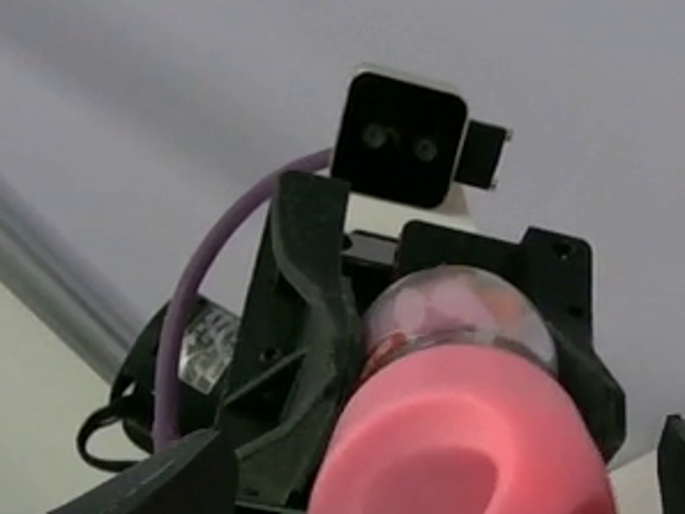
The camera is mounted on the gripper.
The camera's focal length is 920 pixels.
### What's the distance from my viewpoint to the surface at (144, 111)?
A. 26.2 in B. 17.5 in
A

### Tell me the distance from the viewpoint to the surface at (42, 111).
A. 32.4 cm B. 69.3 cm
B

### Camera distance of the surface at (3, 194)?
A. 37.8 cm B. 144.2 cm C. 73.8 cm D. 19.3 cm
C

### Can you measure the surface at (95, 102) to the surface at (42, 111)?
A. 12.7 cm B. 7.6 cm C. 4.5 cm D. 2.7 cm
C

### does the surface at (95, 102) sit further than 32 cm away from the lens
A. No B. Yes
B

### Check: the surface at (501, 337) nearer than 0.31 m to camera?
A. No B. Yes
B

